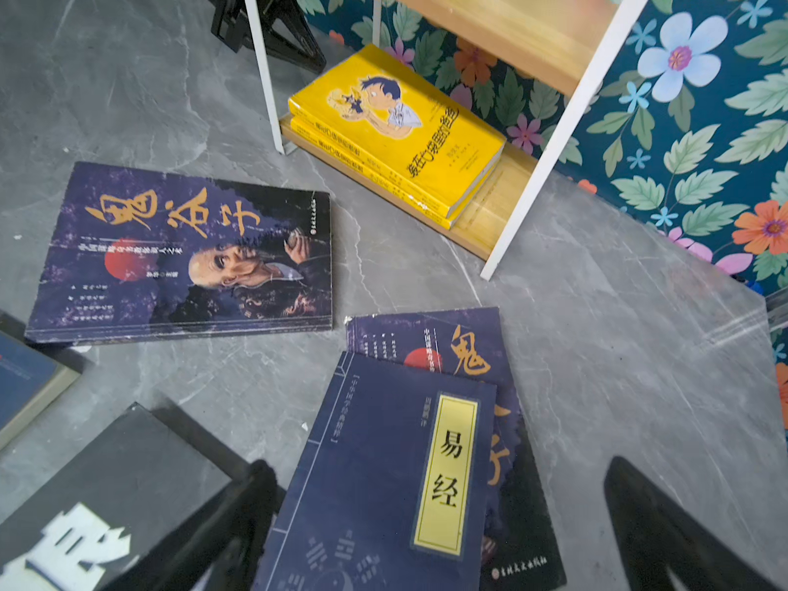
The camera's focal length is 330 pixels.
The sideways and vertical offset from the gripper's axis to the navy book at pixel (x=380, y=518) is 0.034 metres to the left and 0.135 metres down.
The sideways and vertical offset from the gripper's axis to the yellow book at pixel (x=393, y=121) is 0.044 metres to the left and 0.073 metres up.
Ignoring sideways offset, the navy book at pixel (x=380, y=518) is ahead of the fingertips along the gripper's axis by 0.067 metres.
